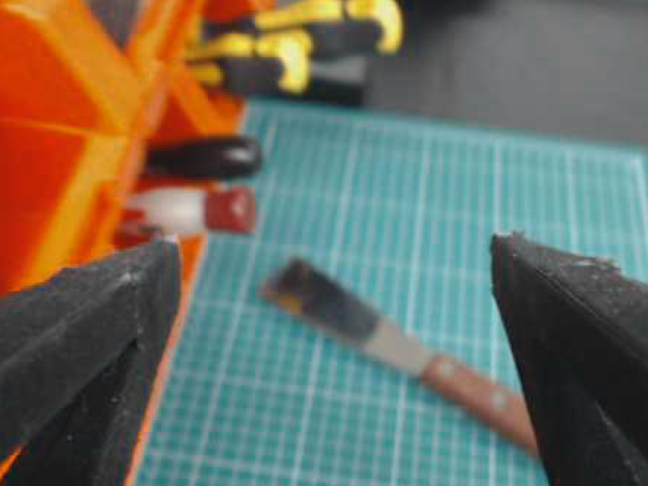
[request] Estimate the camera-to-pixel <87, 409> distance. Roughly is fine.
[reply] 13 centimeters.
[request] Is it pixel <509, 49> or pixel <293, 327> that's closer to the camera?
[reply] Pixel <293, 327>.
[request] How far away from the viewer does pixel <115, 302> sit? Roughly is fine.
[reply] 13 centimeters.
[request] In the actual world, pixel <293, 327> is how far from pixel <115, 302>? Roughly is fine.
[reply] 41 centimeters.
